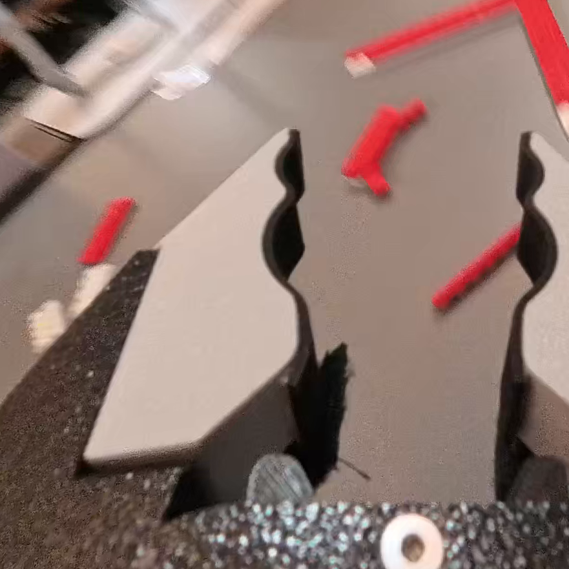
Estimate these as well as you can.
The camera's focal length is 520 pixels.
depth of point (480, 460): 6.7 inches.
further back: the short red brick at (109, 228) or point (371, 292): The short red brick at (109, 228).
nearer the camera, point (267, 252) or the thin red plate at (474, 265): Point (267, 252).
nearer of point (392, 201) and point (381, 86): Point (392, 201).
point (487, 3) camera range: 10.8 inches.
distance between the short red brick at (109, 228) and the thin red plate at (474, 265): 9.7 inches.
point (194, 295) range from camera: 3.5 inches.
